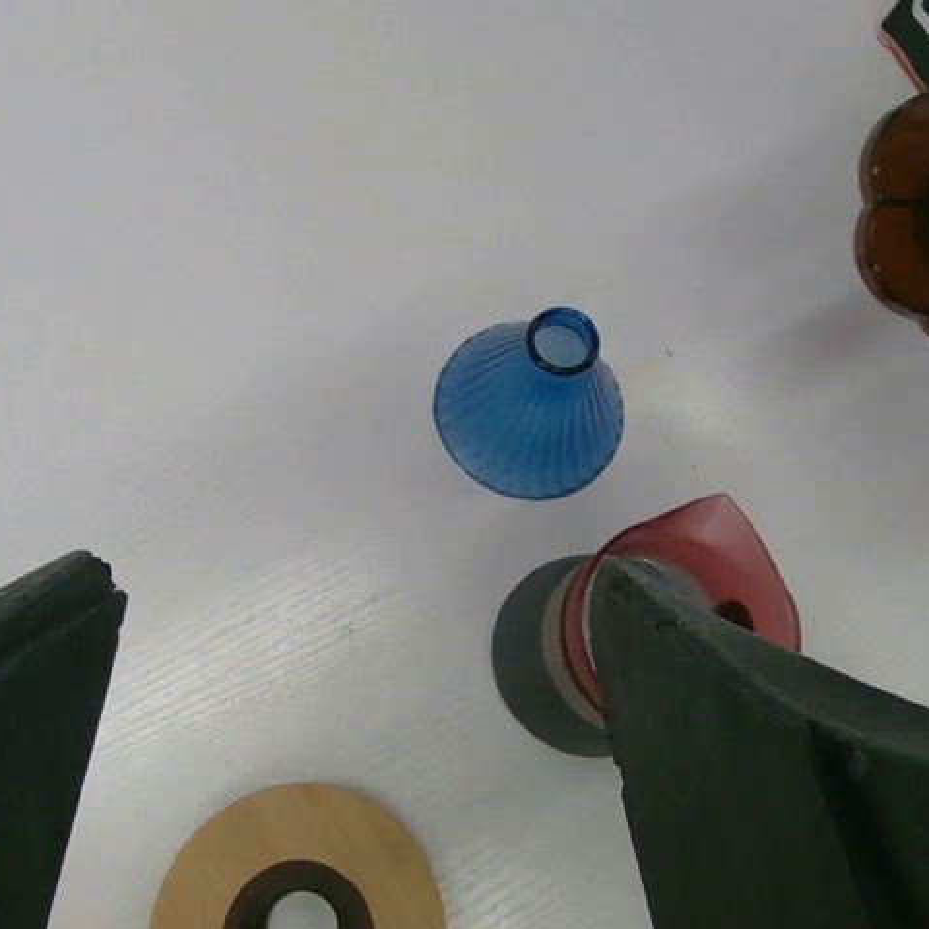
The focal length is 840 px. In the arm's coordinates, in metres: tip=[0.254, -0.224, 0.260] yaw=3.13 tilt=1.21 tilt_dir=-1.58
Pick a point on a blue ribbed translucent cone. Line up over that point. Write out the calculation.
Blue ribbed translucent cone: at (526, 396)
Going straight down, the gripper lands at: (364, 680)
Gap right in the image ≈ 0.069 m
Gap up in the image ≈ 0.116 m
Image right, in the arm's axes = (cos(yaw), sin(yaw)) = (cos(3.13), sin(3.13)) = (-1.000, 0.012)
Image up, in the arm's axes = (-sin(yaw), cos(yaw)) = (-0.012, -1.000)
Move = gap right * image right + gap up * image up = 0.069 * (-1.000, 0.012) + 0.116 * (-0.012, -1.000) = (-0.070, -0.115) m
New position = tip + move = (0.254, -0.224) + (-0.070, -0.115) = (0.184, -0.339) m
Length of the move = sqrt((-0.070)^2 + (-0.115)^2) = 0.135 m
Lined up already (within 0.02 m)? 0.135 >= 0.02, so no
